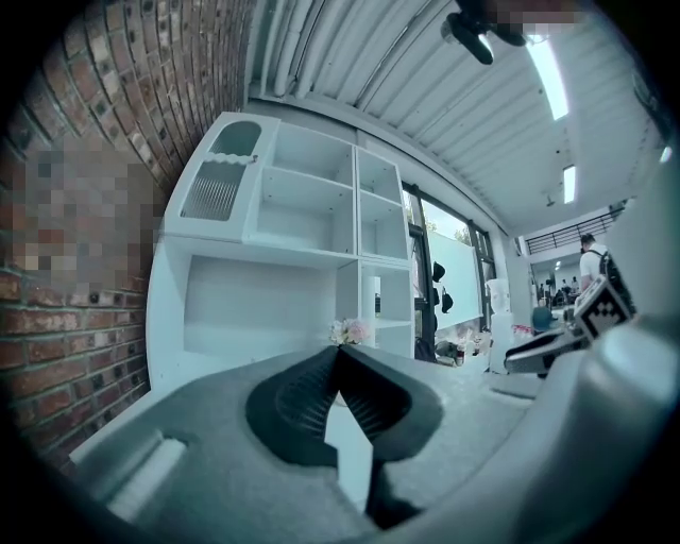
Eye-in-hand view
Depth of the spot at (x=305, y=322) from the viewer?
It's 772 millimetres away.
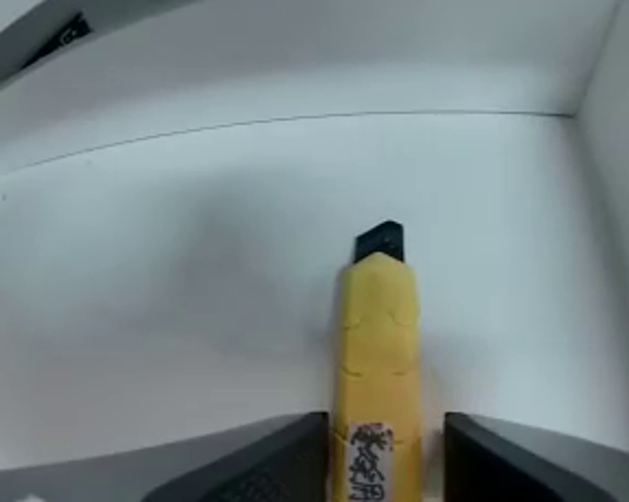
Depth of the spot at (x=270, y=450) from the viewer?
It's 75 millimetres away.
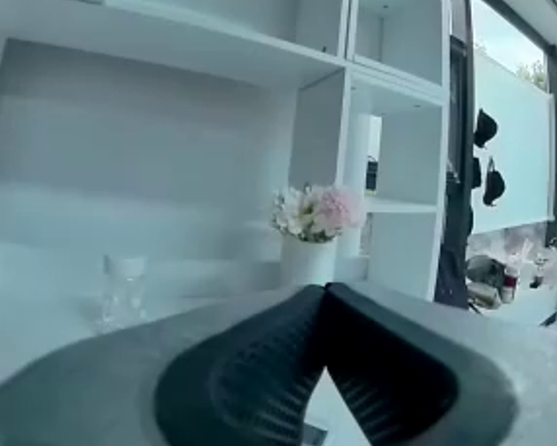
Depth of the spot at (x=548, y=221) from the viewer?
It's 2161 millimetres away.
